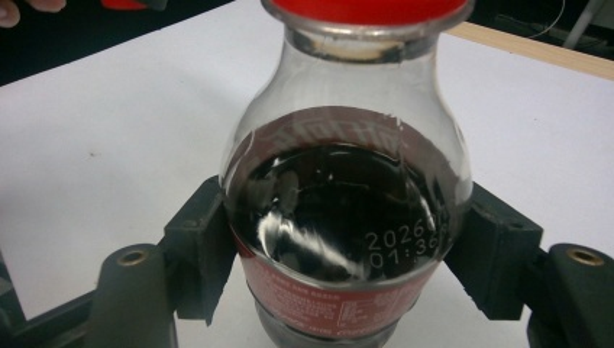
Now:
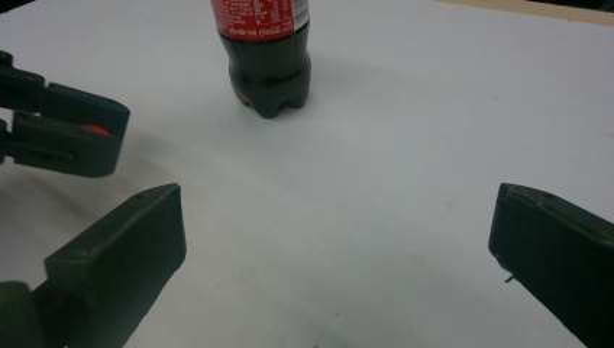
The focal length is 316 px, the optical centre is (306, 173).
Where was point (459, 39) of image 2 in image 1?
[609, 119]
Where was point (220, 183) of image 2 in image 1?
hidden
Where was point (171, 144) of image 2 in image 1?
hidden
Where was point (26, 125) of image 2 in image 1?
moved
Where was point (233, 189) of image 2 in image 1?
hidden
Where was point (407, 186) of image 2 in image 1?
hidden
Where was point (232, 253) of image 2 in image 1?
hidden
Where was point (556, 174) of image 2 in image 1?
out of view
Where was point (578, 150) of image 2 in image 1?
out of view
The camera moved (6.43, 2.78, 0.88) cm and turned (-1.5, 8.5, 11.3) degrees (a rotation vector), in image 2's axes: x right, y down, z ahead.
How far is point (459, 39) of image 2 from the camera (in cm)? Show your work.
Same point in image 1: (609, 119)
Lens distortion: small
With the camera's turn undone = (609, 119) rotated by (1.5, -8.5, -11.3) degrees = (517, 69)
Parallax in x = 517 - 459 = 58 px
Pixels from centre = 517 - 306 = 211 px
Depth = (focal length * move right - pixels from centre * move ahead) / parallax = (316 * 6.43 - 211 * 0.88) / 58 = (2031.88 - 185.68) / 58 = 1846.2 / 58 = 31.8 cm
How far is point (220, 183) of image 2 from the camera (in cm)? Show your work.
Same point in image 1: hidden, so can't triangulate
Depth by eye: about 21.4 cm
